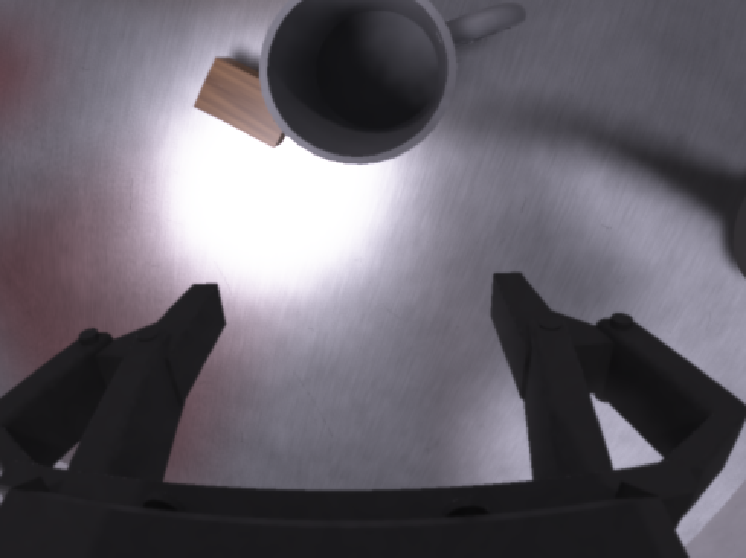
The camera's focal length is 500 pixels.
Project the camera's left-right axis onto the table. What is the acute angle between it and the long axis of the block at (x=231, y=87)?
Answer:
29 degrees
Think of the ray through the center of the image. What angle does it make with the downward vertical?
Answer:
24 degrees
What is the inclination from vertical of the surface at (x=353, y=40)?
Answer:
90 degrees
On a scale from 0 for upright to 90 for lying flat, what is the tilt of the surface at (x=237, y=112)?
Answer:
90 degrees
